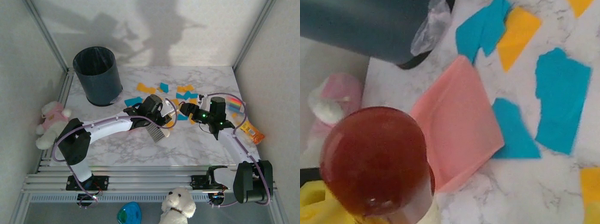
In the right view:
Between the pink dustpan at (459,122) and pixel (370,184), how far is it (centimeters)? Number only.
35.1
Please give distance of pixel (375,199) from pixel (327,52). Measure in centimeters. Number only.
80.0
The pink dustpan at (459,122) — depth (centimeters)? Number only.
41.7
